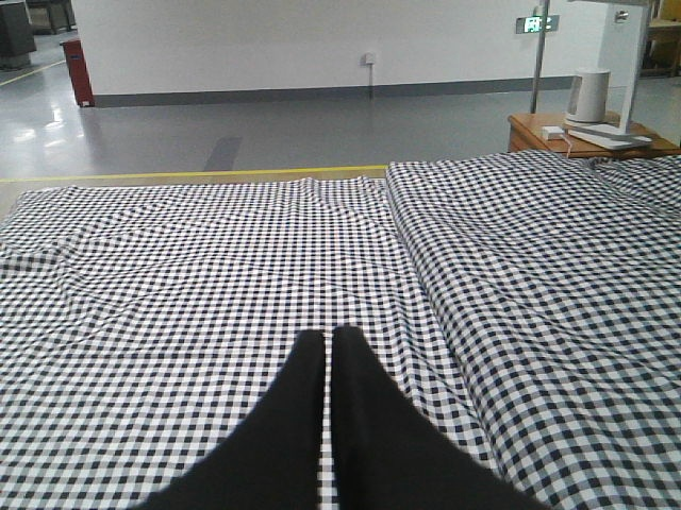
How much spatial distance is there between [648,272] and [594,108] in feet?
3.881

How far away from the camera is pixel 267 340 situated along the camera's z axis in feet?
2.788

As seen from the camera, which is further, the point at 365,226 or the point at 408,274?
the point at 365,226

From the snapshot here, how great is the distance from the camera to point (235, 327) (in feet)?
2.894

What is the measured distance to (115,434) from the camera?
68.8 centimetres

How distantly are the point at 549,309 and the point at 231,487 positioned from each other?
2.586 ft

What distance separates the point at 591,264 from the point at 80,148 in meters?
3.510

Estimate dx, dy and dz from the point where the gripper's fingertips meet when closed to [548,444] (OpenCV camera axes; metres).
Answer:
(0.231, 0.196, 0.439)

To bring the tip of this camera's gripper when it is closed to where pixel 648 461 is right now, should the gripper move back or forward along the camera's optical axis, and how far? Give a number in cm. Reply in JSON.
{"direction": "forward", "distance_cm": 40.2}

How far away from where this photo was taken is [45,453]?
664 millimetres

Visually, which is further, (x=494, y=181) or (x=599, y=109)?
(x=599, y=109)

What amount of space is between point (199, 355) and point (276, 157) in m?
2.517

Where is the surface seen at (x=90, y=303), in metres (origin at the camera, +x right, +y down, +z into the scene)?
(-0.434, 0.132, 0.965)

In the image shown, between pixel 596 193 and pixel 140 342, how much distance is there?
3.045ft

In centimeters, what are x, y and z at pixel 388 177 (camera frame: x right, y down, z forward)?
(15.6, -13.9, 136.2)

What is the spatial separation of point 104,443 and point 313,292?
0.421 metres

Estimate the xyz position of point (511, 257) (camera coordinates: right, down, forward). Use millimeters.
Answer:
(318, 46, 920)

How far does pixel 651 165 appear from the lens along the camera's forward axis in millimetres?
1369

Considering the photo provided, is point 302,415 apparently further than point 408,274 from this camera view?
No

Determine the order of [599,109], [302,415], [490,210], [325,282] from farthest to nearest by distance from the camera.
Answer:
[599,109] → [490,210] → [325,282] → [302,415]

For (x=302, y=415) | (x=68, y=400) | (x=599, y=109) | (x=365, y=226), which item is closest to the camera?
(x=302, y=415)

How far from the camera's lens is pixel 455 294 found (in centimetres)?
84.2

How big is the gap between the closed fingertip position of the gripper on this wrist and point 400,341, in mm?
730

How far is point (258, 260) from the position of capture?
3.551ft

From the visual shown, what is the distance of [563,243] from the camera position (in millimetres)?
939

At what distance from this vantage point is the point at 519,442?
0.583m

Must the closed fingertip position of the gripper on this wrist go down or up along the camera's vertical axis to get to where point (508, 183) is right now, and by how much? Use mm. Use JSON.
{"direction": "up", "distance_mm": 140}
